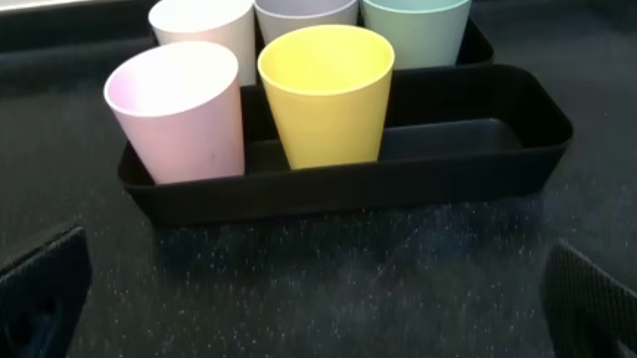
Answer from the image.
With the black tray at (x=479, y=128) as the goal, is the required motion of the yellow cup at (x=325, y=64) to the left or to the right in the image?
right
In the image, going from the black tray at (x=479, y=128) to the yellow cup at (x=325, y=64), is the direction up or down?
up
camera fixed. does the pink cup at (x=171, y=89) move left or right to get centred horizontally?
right
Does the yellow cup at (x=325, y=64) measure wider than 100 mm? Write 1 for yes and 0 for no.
0
